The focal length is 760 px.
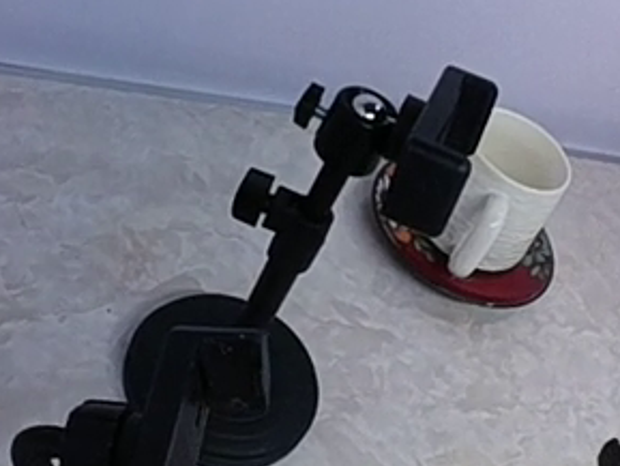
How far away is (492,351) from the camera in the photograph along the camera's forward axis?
52.7cm

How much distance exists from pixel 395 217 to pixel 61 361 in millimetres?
224

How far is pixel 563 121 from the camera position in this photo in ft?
2.451

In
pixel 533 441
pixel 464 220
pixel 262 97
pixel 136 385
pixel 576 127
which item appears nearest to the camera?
pixel 136 385

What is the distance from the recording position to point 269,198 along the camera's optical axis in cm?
33.0

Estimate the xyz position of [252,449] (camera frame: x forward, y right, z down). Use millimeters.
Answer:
(400, -30, 118)

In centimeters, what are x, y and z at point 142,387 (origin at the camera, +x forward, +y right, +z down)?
(40.2, -9.0, 8.5)

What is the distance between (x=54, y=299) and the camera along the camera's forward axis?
427 millimetres

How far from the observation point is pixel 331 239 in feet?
1.789

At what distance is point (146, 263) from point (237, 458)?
0.465ft

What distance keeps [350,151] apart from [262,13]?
0.321 m

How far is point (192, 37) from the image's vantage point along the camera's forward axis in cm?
57.7

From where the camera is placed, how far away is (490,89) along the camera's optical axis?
0.302 m

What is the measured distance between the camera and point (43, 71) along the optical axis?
1.833 ft

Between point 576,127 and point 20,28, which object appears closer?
point 20,28

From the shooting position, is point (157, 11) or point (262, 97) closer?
point (157, 11)

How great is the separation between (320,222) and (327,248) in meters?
0.209

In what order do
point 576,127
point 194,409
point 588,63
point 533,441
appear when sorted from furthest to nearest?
point 576,127
point 588,63
point 533,441
point 194,409

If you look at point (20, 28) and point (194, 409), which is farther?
point (20, 28)

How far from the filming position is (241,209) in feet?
1.094

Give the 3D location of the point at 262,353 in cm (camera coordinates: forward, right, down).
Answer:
(18.4, -1.1, 2.9)

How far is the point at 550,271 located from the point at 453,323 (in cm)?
10.6

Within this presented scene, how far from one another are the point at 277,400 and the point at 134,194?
177 millimetres
